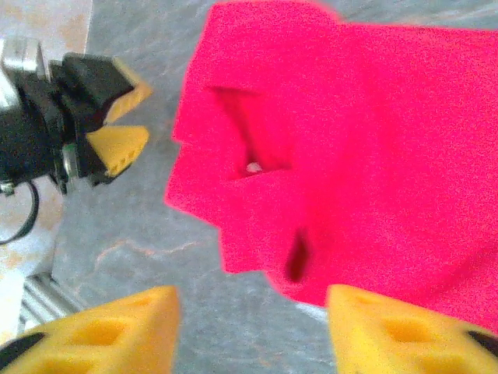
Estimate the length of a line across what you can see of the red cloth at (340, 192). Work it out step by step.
Physical size ~ 19.1 cm
Endpoints: (327, 286), (366, 25)
Size in pixels = sqrt((366 - 327)**2 + (286 - 25)**2) = 264 px
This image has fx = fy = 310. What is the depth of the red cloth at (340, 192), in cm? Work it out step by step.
Distance = focal length * physical size / size in pixels = 310 * 19.1 / 264 = 22.4 cm
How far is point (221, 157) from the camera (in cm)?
26.6
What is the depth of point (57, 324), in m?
0.068
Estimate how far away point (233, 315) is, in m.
0.295
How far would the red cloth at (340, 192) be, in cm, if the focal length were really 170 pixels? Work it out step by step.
Distance = focal length * physical size / size in pixels = 170 * 19.1 / 264 = 12.3 cm
